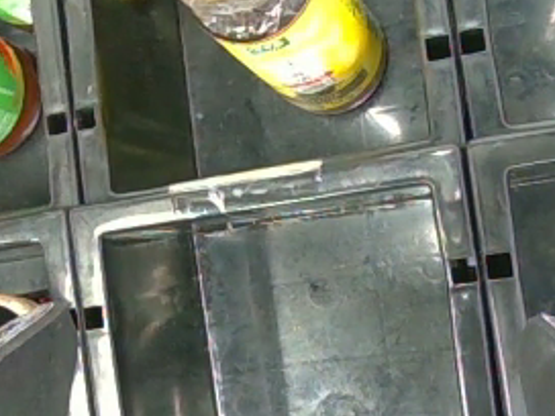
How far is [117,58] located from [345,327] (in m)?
0.128

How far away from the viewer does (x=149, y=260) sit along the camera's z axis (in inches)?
10.83

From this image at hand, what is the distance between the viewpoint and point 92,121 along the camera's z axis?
0.836 feet

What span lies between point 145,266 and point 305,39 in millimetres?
96

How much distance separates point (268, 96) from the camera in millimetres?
319

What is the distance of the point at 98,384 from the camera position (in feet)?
0.802

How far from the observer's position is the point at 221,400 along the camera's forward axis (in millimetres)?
313

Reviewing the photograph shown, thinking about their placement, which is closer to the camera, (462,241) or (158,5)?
(462,241)

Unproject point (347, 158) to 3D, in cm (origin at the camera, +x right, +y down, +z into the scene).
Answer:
(2.0, -1.4, 22.8)

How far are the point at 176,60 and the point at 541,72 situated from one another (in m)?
0.140

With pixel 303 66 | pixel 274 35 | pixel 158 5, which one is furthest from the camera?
pixel 158 5

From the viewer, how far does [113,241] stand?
250 millimetres

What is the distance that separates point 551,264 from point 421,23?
0.355 feet

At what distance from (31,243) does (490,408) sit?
147mm

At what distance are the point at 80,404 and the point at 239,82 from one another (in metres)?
0.142

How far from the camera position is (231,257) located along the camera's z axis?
315mm

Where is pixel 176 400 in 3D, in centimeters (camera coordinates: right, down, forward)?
(-3.5, 6.7, 27.9)

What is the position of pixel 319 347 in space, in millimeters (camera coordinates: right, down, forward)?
(16, 53, 304)

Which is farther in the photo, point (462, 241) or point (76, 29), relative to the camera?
point (76, 29)

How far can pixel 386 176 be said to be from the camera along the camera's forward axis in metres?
0.222

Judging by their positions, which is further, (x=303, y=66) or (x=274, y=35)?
(x=303, y=66)

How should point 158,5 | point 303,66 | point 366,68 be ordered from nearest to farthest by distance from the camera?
point 303,66
point 366,68
point 158,5

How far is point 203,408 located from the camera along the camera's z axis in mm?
300
